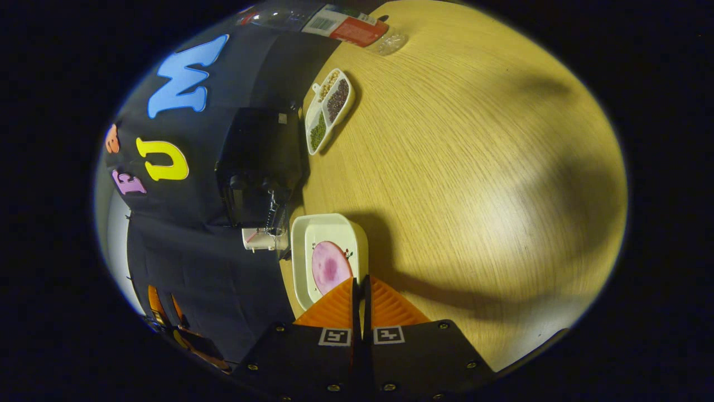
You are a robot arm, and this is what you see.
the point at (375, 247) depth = 7.2 inches
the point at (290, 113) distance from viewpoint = 16.0 inches
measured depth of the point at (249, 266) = 39.2 inches
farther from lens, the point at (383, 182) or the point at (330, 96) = the point at (330, 96)
